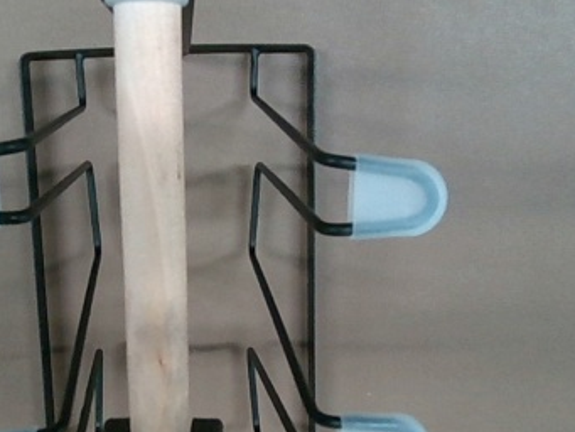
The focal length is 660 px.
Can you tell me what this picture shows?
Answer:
A black wire rack with pale blue tips on its prongs and a wooden rod in front of it, against a plain grey-brown surface.
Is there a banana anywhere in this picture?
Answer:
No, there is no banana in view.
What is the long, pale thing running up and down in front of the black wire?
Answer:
A wooden rod
What distance is the rack at pixel column 56, row 287 from the camera at in mm? Leave out the unit.
Answer:
306
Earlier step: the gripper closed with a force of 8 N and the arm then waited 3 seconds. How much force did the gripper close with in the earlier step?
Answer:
The gripper closed with a force of 8 N.
